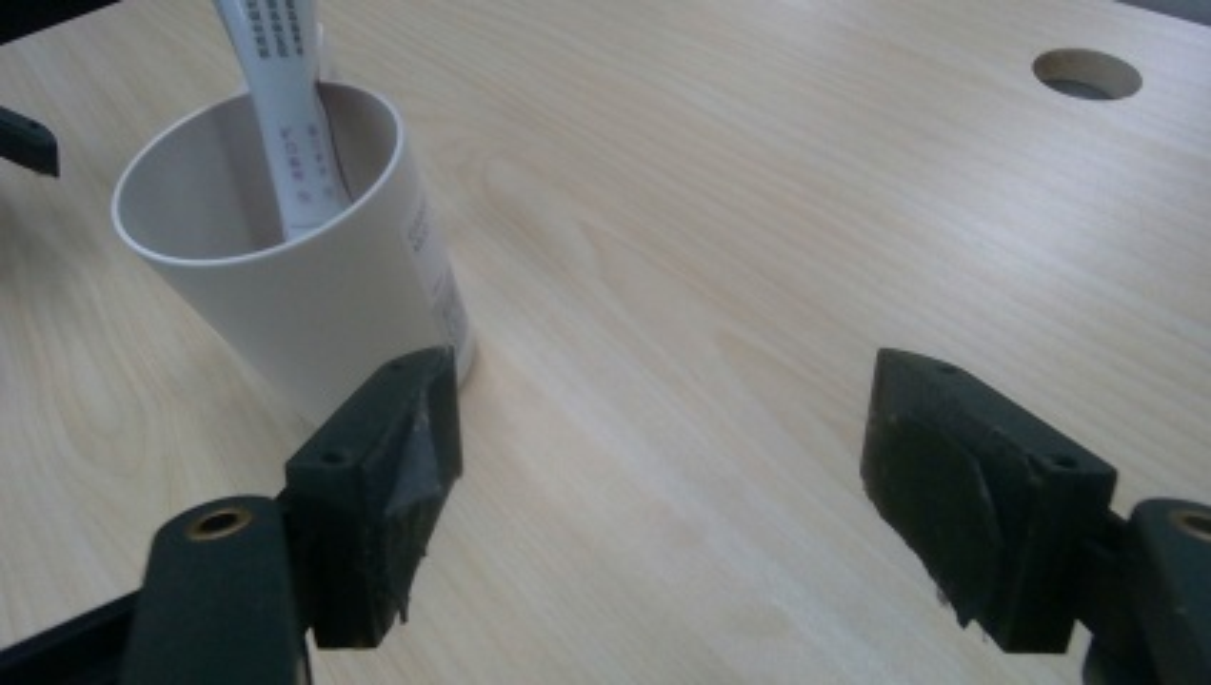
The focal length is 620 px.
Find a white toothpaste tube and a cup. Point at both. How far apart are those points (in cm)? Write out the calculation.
White toothpaste tube: pixel (284, 69), depth ≈ 15.8 cm
Cup: pixel (329, 301), depth ≈ 16.7 cm
Difference in the image plane ≈ 5.9 cm
Depth difference = 16.7 - 15.8 = 0.9 cm
Distance = √(difference in the image plane² + depth difference²) = √(5.9² + 0.9²) = 6.0 cm
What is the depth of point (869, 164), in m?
0.28
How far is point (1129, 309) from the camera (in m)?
0.23
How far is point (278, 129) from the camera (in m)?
0.16
